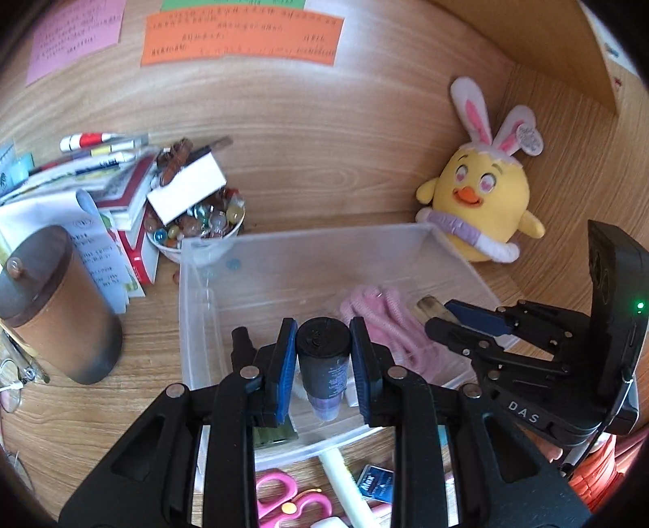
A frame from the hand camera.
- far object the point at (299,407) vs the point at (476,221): The point at (476,221)
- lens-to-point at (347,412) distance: 17.3 centimetres
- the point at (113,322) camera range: 15.6 centimetres
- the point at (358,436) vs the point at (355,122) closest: The point at (358,436)
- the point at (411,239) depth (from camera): 26.5 centimetres
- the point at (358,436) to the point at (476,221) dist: 29.1 centimetres
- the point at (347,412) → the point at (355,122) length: 31.4 centimetres
